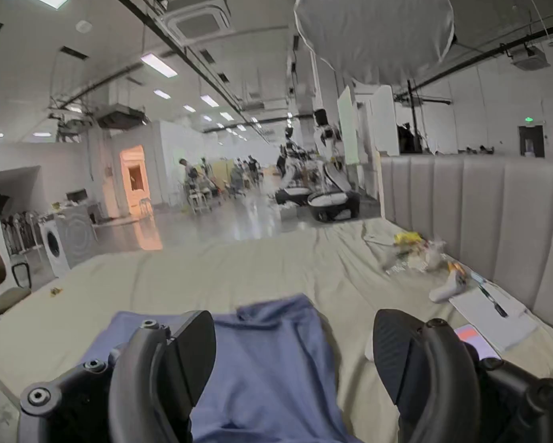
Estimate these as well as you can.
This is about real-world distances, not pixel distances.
| distance the spot at pixel (254, 199) to the spot at pixel (160, 284) | 17 ft |
| the spot at pixel (134, 49) depth | 13 ft |
| the spot at pixel (412, 264)/the spot at pixel (300, 98) farther from lens | the spot at pixel (300, 98) |
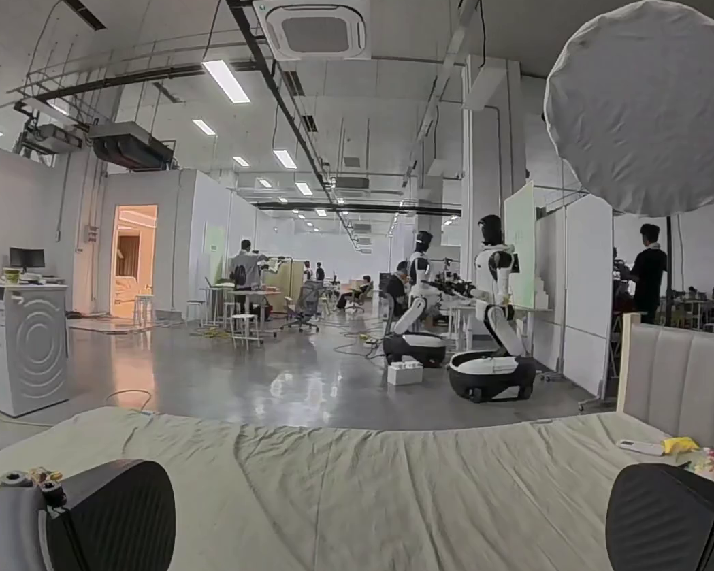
| distance the spot at pixel (413, 146) to the spot at pixel (263, 216) | 12 ft |
| the spot at pixel (689, 110) depth | 3 ft |
| the spot at pixel (263, 216)/the spot at pixel (116, 416) farther from lens | the spot at pixel (263, 216) |
